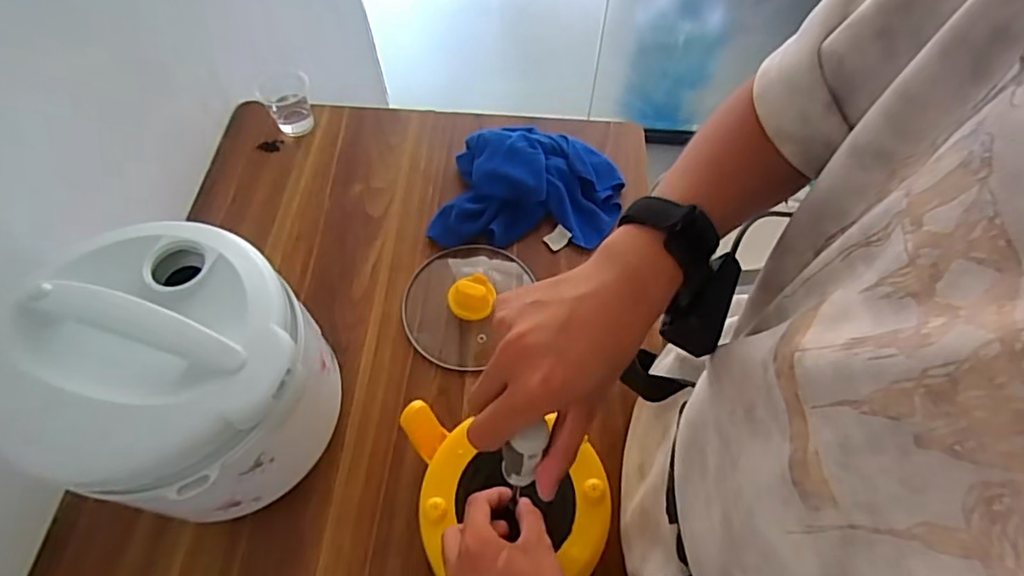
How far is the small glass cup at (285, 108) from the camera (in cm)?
82.7
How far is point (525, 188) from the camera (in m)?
0.731
